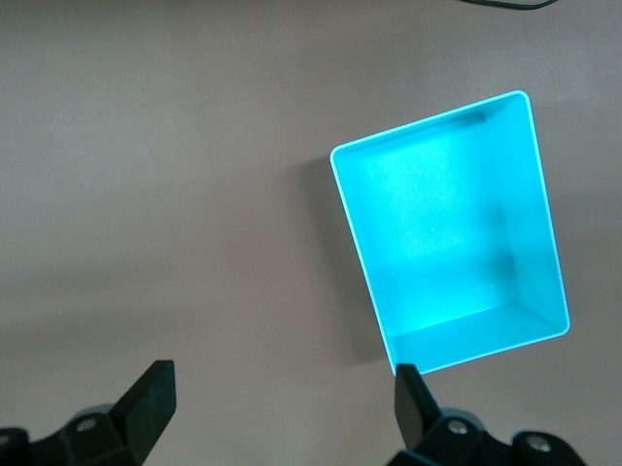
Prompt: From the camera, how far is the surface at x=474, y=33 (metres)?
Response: About 0.511 metres

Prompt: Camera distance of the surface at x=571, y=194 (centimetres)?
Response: About 55.5 centimetres

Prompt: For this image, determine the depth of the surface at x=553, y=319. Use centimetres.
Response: About 50.6 centimetres

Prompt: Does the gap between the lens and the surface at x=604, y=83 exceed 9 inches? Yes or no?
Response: Yes

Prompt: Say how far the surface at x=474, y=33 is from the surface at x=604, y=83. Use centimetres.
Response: About 19.8 centimetres

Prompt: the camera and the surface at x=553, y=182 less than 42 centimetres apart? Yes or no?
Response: No

